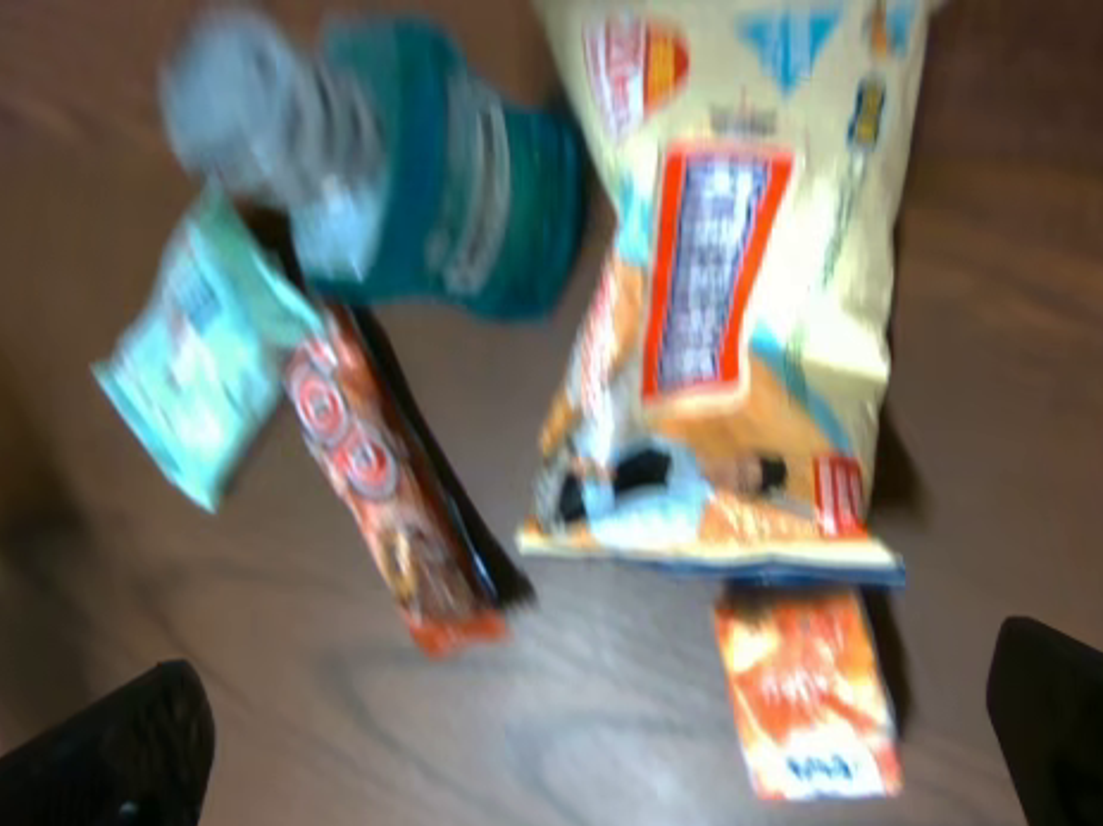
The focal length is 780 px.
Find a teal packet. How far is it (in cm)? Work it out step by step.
Position in the image: (187, 379)
Opposite edges: (146, 311), (279, 390)
Size in pixels = √((279 - 146)² + (390 - 311)²) = 155 px
Actual size ≈ 7.0 cm
Depth = focal length × actual size / size in pixels = 780 × 7.0 / 155 = 35.2 cm
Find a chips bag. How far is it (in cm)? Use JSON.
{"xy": [742, 96], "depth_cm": 21.9}
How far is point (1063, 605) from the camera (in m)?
0.27
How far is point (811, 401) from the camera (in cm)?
26.3
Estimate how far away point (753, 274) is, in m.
0.26
